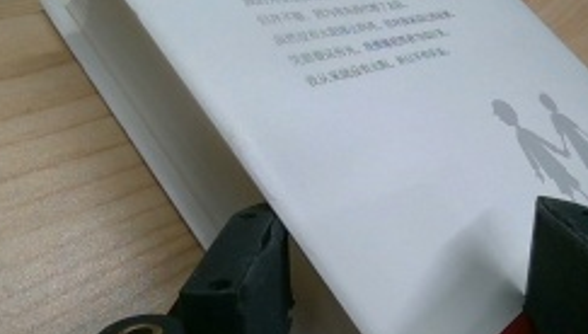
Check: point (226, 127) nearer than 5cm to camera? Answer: No.
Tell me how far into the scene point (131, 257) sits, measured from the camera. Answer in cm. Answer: Approx. 12.0cm.
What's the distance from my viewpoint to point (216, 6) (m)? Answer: Approx. 0.118m.
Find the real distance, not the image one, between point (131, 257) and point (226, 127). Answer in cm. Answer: Approx. 4.2cm.
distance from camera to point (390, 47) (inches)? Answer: Approx. 5.4in.
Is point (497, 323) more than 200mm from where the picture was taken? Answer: No.
